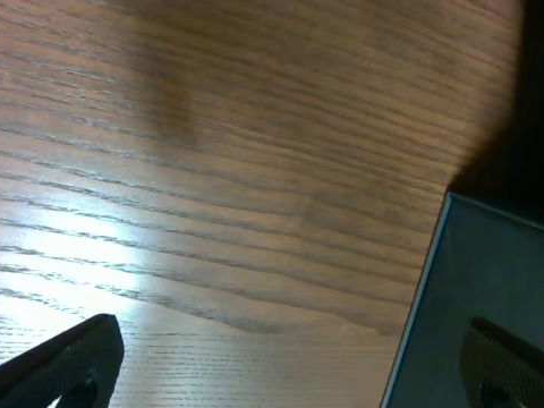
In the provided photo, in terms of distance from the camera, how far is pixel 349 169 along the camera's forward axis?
188mm

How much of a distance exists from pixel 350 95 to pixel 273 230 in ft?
0.251

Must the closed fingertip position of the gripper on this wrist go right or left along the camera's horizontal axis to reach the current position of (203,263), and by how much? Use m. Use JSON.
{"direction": "left", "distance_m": 0.037}

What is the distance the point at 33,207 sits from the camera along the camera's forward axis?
159 millimetres

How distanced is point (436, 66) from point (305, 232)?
10.8cm

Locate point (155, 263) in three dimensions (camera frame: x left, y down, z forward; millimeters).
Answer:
(55, 29, 179)

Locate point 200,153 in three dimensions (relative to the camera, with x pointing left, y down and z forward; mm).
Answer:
(32, -23, 168)

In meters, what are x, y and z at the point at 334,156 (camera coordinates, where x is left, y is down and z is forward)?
(-0.032, -0.024, 0.184)

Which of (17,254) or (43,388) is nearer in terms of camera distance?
(43,388)

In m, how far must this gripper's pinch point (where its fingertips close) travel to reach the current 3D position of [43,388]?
0.052

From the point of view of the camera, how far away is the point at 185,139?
16.5cm

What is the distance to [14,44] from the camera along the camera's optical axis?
0.140 m

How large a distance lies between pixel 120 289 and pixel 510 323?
0.183 metres

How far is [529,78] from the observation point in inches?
7.77

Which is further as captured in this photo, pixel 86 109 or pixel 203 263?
pixel 203 263

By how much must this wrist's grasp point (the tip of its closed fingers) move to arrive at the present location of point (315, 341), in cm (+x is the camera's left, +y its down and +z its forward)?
(-2.3, 4.8, 12.1)

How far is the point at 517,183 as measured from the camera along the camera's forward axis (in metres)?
0.217

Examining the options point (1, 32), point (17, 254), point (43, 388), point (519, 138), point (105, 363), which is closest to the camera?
point (43, 388)

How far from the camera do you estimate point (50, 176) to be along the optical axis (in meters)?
0.157

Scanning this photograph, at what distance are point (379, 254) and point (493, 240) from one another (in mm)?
59

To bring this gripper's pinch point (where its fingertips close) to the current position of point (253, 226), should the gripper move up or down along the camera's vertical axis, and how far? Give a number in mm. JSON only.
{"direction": "up", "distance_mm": 23}

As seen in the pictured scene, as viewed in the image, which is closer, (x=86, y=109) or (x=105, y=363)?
(x=105, y=363)

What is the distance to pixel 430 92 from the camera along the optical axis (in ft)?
0.609

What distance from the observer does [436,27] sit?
0.176 metres

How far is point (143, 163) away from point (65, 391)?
105 millimetres

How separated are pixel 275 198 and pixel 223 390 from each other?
4.61 inches

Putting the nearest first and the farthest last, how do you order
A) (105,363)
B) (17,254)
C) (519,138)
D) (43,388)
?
(43,388), (105,363), (17,254), (519,138)
